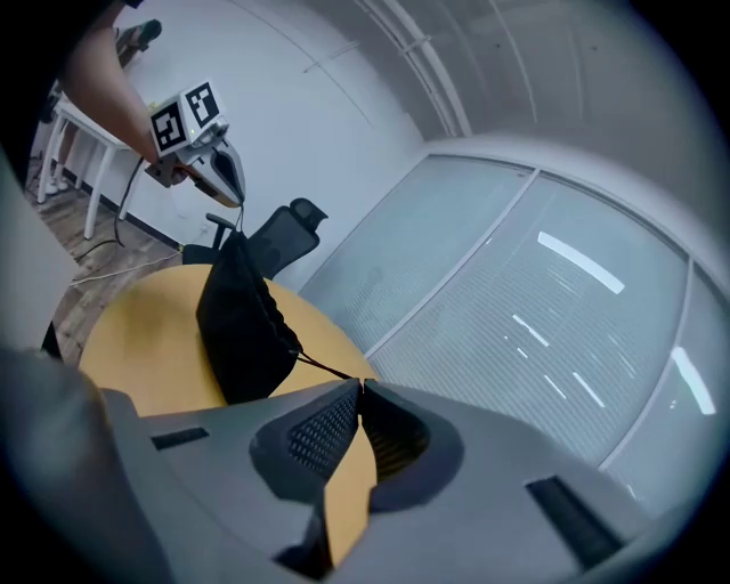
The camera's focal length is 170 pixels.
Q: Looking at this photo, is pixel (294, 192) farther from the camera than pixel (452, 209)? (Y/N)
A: Y
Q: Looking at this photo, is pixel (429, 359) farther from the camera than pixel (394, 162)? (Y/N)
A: N
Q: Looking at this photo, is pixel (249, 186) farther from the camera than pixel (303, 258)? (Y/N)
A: N
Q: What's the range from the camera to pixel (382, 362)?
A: 35.2 in
